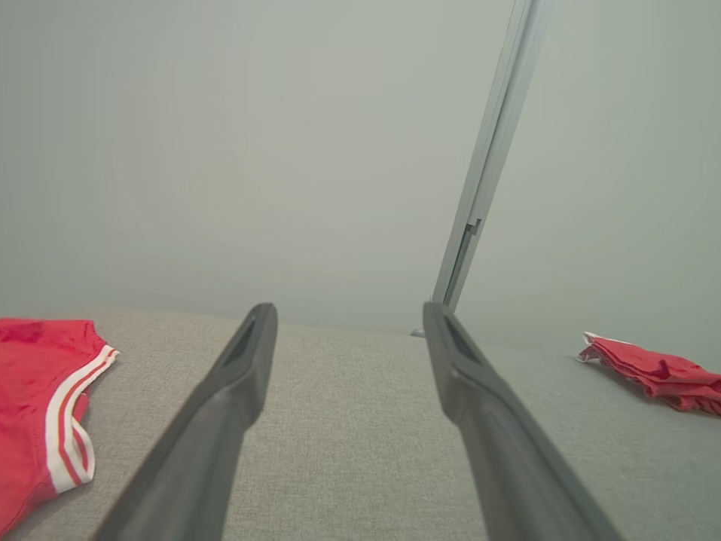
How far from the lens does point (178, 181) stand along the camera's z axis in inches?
26.51

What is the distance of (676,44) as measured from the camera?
691mm

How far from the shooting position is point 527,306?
861 millimetres

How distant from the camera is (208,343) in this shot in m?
0.411

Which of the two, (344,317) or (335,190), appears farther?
(344,317)

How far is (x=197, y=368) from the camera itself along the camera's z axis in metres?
0.358

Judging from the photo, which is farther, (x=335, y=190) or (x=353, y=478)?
(x=335, y=190)

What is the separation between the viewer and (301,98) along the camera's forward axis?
65.3cm

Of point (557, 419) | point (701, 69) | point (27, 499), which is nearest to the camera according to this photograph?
point (27, 499)

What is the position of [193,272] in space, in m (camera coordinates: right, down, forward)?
(-0.330, 0.004, 0.732)

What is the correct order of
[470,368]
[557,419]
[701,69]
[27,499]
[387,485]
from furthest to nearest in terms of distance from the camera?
[701,69] > [557,419] > [387,485] > [27,499] > [470,368]

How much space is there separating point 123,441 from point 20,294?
67.5 centimetres

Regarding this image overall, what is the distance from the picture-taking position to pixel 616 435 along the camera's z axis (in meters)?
0.366

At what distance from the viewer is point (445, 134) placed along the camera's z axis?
0.702 m

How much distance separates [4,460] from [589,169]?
93.5cm

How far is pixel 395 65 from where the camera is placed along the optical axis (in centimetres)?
65.4

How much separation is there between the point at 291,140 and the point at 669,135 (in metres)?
0.764

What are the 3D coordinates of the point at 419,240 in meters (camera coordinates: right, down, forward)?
(0.120, -0.060, 0.766)

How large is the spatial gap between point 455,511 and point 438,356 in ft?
0.743

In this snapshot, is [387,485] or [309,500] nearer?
[309,500]

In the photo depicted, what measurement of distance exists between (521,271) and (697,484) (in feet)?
1.806

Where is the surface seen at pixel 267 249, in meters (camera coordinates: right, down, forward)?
(-0.183, -0.040, 0.735)

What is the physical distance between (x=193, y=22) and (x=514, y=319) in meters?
0.861
